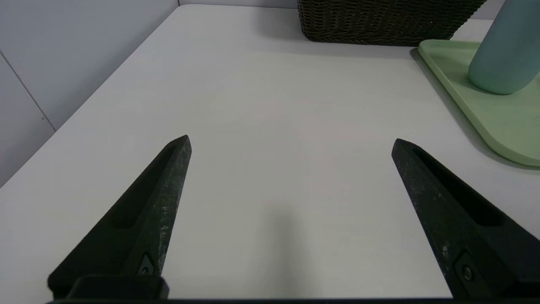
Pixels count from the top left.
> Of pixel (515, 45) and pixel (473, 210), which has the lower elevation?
pixel (515, 45)
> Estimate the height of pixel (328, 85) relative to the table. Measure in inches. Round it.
0 in
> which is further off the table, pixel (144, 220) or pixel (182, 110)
pixel (144, 220)
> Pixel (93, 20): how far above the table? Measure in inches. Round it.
2 in
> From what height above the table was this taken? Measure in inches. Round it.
7 in
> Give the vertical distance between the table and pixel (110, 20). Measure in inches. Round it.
2 in
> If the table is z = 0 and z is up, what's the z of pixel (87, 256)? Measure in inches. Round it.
4 in
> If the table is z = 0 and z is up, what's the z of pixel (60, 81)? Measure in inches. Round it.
1 in
